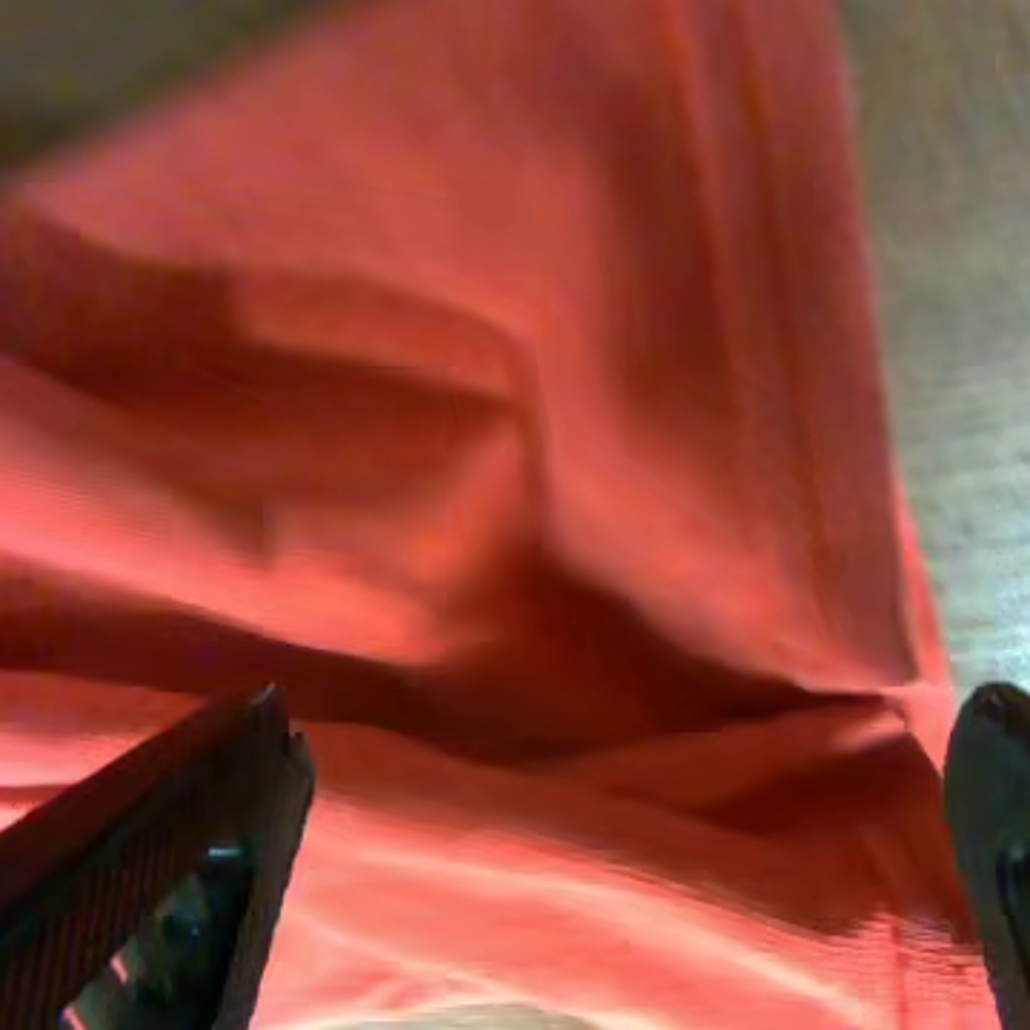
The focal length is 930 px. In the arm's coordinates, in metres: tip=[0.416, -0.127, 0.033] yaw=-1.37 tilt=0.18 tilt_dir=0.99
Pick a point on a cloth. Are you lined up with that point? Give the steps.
Cloth: at (353, 399)
Where the gripper would land: (659, 671)
Offset right in the picture ≈ -0.041 m
Offset up in the picture ≈ 0.039 m
Picture right, in the arm's axes = (cos(yaw), sin(yaw)) = (cos(-1.37), sin(-1.37)) = (0.199, -0.980)
Picture up, in the arm's axes = (-sin(yaw), cos(yaw)) = (0.980, 0.199)
Move = offset right * picture right + offset up * picture up = -0.041 * (0.199, -0.980) + 0.039 * (0.980, 0.199) = (0.030, 0.048) m
Goal = tip + move = (0.416, -0.127) + (0.030, 0.048) = (0.446, -0.079) m
Distance to move = sqrt(0.030^2 + 0.048^2) = 0.057 m
Lined up (within 0.02 m)? 0.057 >= 0.02, so no
